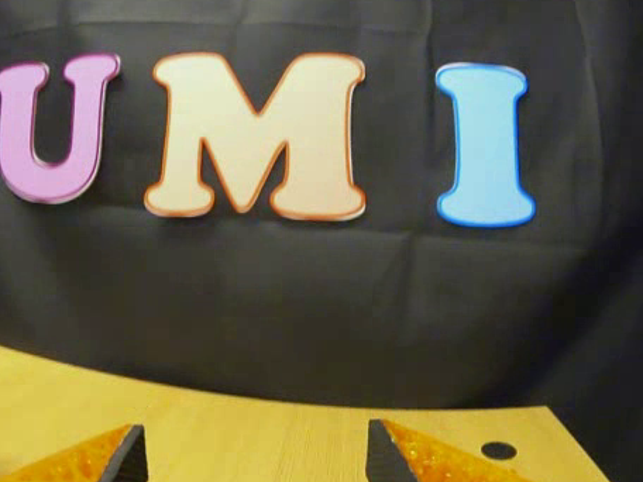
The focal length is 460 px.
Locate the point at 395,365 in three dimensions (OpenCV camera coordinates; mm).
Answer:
(127, 229, 737)

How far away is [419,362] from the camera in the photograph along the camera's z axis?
0.735m

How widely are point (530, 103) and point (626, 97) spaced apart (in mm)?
236

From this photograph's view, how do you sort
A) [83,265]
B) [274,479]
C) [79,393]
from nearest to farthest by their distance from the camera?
[274,479]
[79,393]
[83,265]

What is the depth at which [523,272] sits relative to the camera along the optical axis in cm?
71.5

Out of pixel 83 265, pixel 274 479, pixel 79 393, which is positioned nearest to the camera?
pixel 274 479

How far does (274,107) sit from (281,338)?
422 mm

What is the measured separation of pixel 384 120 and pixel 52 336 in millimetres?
736

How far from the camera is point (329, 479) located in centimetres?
51.1

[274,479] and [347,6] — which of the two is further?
[347,6]

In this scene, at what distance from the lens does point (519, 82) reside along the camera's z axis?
0.700 metres

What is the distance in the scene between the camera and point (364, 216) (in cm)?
71.8

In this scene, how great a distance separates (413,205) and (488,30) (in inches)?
15.28

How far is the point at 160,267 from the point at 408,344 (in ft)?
1.425

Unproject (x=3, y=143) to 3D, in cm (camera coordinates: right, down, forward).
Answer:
(-59.2, -22.3, 71.3)

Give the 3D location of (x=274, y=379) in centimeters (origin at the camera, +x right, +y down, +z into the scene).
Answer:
(-7.4, 26.3, 74.7)

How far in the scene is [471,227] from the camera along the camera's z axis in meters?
0.715

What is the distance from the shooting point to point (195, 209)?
2.376 feet

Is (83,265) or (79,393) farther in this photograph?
(83,265)

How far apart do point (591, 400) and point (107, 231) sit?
0.975 meters

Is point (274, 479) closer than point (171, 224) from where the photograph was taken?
Yes

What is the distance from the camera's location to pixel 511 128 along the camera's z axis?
27.72 inches

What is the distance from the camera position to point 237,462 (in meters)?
0.526
